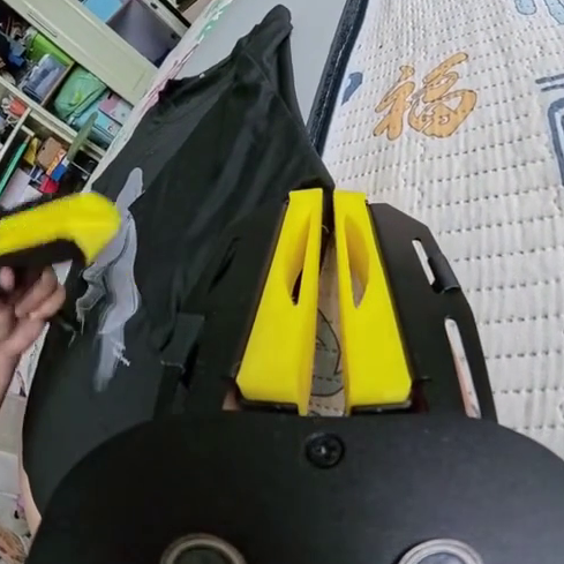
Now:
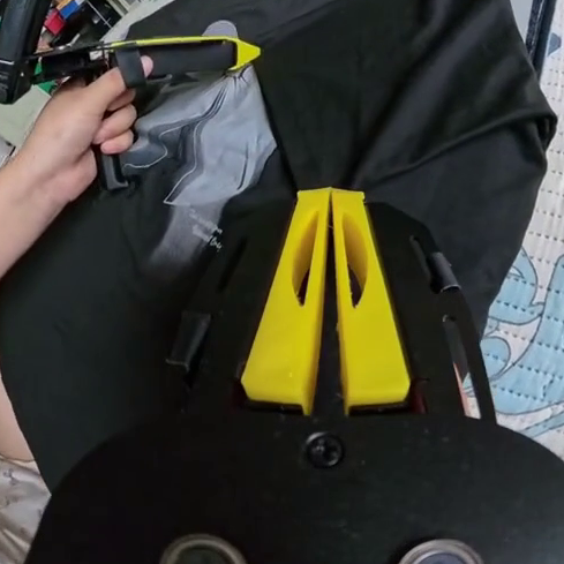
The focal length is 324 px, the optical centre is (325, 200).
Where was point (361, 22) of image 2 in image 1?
[205, 142]
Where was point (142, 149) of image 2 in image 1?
[89, 293]
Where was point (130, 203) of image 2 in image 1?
[85, 338]
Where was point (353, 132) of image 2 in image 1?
[189, 245]
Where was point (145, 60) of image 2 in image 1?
moved
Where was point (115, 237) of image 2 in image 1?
[79, 367]
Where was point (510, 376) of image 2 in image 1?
hidden
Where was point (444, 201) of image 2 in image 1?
hidden
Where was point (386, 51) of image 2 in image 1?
[215, 163]
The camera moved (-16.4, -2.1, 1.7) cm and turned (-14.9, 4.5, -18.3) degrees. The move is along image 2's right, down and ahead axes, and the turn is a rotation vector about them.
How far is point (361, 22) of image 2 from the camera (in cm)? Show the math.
In image 1: (205, 142)
Lens distortion: too large to triangulate
Depth by eye ≈ 30.6 cm
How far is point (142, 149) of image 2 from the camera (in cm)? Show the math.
In image 1: (89, 293)
Lens distortion: too large to triangulate
Depth by eye ≈ 35.1 cm
